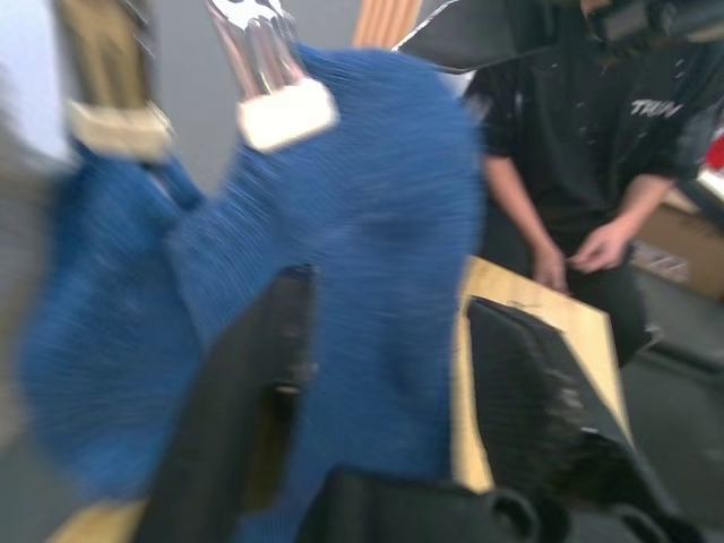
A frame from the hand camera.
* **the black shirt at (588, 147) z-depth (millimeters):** 873
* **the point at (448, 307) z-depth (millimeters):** 108
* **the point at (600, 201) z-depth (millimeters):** 895
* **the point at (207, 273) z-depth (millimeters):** 117
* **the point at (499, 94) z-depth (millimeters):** 868
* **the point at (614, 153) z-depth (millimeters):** 867
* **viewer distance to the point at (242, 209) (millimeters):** 126
